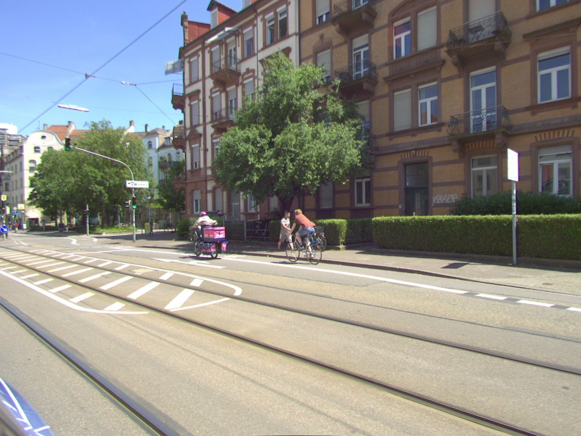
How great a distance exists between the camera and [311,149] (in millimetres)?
14847

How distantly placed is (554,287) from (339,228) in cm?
827

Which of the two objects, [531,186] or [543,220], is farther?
[531,186]

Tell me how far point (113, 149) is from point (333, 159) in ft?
118

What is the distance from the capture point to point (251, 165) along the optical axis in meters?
16.1

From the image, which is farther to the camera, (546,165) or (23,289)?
(546,165)

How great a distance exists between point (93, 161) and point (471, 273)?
151 feet

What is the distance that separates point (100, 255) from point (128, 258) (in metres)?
2.32

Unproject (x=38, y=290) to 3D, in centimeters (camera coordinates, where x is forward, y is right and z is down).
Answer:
(785, -536, 150)

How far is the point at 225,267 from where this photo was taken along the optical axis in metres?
10.4

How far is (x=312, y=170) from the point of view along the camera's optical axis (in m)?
15.0

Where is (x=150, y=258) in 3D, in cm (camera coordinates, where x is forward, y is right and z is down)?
(1364, -519, 147)

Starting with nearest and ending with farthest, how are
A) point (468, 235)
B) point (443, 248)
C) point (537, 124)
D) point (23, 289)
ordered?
point (23, 289), point (468, 235), point (443, 248), point (537, 124)

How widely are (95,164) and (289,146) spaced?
36.0 m

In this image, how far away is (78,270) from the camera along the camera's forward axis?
10.8 m

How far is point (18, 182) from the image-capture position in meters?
79.5

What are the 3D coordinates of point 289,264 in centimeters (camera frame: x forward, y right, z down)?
(1097, -1, 136)

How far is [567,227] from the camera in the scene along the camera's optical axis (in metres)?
8.86

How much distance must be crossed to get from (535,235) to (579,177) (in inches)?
237

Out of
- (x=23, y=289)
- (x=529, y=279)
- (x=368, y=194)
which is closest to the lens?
(x=529, y=279)

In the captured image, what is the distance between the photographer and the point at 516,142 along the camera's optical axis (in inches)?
573

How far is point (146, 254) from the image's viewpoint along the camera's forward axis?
15174mm

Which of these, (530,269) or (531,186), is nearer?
(530,269)
